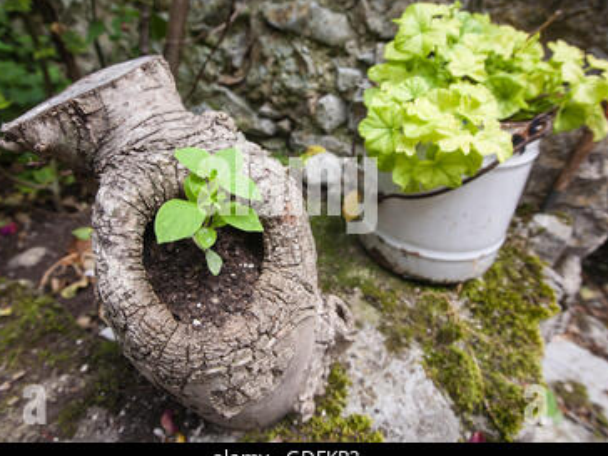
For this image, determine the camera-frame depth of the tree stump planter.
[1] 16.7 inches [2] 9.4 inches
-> 1
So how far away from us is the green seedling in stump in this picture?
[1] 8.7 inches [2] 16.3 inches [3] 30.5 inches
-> 2
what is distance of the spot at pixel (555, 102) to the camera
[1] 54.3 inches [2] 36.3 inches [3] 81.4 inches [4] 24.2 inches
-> 4
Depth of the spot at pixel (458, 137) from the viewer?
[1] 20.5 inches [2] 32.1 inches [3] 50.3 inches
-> 1
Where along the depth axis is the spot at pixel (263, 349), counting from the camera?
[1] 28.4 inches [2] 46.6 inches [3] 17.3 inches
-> 3
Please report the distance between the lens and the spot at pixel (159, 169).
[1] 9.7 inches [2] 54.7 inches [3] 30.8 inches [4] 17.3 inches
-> 4
